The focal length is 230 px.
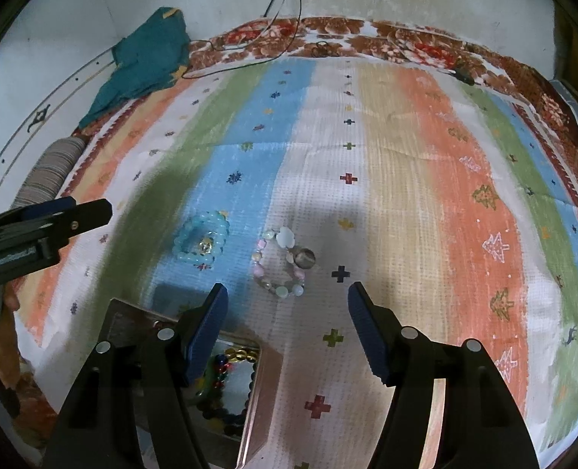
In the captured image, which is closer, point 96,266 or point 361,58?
point 96,266

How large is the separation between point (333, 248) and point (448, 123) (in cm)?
32.2

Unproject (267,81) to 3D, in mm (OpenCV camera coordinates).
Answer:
(-50, -342, 438)

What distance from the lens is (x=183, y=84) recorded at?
0.529 meters

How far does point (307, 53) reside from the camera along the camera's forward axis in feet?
1.724

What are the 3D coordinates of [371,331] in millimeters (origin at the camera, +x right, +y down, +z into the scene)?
(30, 36, 77)

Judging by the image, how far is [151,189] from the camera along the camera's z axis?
301mm

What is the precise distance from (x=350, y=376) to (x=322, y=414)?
0.125ft

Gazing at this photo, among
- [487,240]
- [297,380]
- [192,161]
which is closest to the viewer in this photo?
[297,380]

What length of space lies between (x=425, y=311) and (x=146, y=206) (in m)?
0.360

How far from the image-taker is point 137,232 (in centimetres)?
26.1

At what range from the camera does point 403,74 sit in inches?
16.17

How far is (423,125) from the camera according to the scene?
11.82 inches

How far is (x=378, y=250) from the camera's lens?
0.694ft

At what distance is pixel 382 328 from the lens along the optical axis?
2.92 inches

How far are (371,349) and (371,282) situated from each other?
0.131 m
